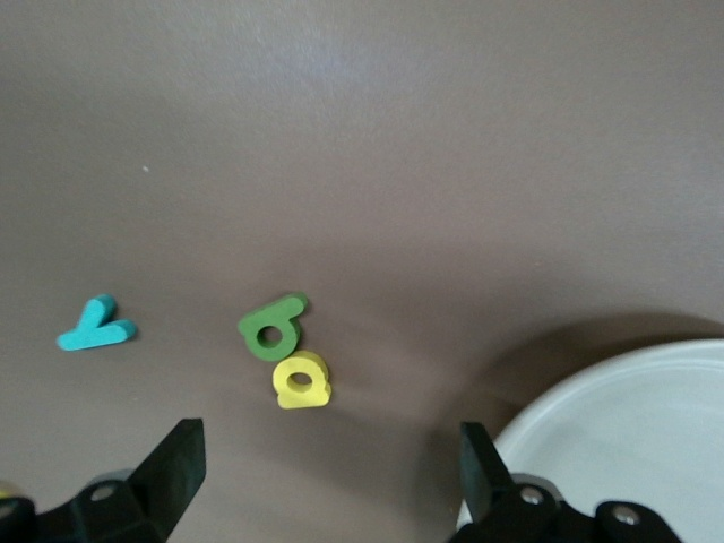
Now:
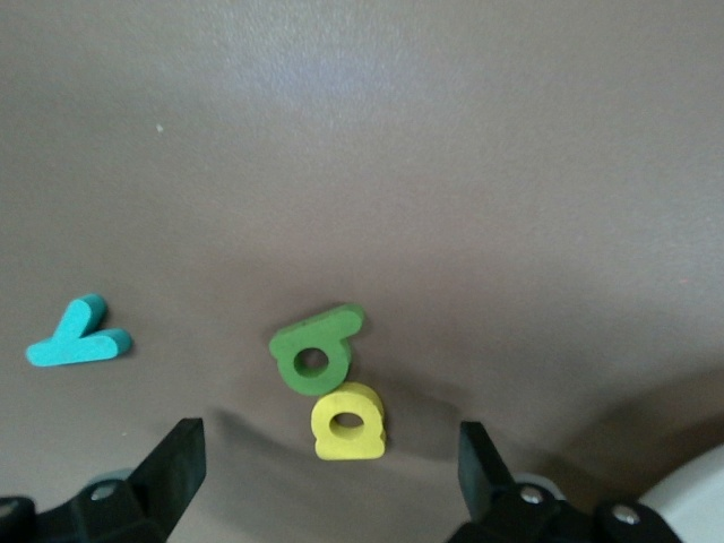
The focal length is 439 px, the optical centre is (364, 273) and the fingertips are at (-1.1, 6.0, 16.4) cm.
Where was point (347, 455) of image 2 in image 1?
[302, 404]
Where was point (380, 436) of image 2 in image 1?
[324, 389]
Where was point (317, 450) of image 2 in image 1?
[279, 402]
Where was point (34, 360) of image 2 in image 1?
[64, 346]
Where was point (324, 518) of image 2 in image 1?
[288, 453]
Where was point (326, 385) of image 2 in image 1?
[282, 353]
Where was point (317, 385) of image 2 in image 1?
[275, 353]
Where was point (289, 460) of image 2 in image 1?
[259, 410]
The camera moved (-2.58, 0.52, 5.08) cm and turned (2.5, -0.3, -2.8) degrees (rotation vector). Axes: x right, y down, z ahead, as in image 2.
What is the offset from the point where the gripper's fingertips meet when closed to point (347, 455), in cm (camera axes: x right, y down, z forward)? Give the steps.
Same point in image 1: (302, 404)
Lens distortion: small
Without the rotation = (302, 404) rotated by (-2.5, 0.3, 2.8) degrees = (297, 422)
Disparity in x = 297 − 347 = -50 px
Pixels from centre = 297 − 364 = -67 px
Depth = (focal length × move right − pixels from centre × move ahead) / disparity = (439 × (-2.58) − (-67) × 5.08) / (-50) = (-1132.62 − (-340.36)) / (-50) = -792.26 / (-50) = 15.8 cm
Right of the camera = (x − centre x) × depth / focal length = (347 − 364) × 15.8 / 439 = -0.6 cm
Down from the camera = (y − centre y) × depth / focal length = (455 − 273) × 15.8 / 439 = 6.6 cm
From the fingertips = (right, down, depth) − fingertips = (-0.6, 6.6, 15.8) − (-1.1, 6.0, 16.4) = (0.5, 0.6, -0.6) cm
Would the fingertips close on that exact spot? yes
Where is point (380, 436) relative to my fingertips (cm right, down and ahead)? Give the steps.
Same point in image 1: (324, 389)
Lens distortion: small
Without the rotation = (324, 389) rotated by (-2.5, 0.3, 2.8) degrees = (320, 408)
Disparity in x = 320 − 380 = -60 px
Pixels from centre = 320 − 364 = -44 px
Depth = (focal length × move right − pixels from centre × move ahead) / disparity = (439 × (-2.58) − (-44) × 5.08) / (-60) = (-1132.62 − (-223.52)) / (-60) = -909.1 / (-60) = 15.2 cm
Right of the camera = (x − centre x) × depth / focal length = (380 − 364) × 15.2 / 439 = 0.6 cm
Down from the camera = (y − centre y) × depth / focal length = (436 − 273) × 15.2 / 439 = 5.6 cm
From the fingertips = (right, down, depth) − fingertips = (0.6, 5.6, 15.2) − (-1.1, 6.0, 16.4) = (1.7, -0.4, -1.2) cm
Would the fingertips close on that exact spot? yes
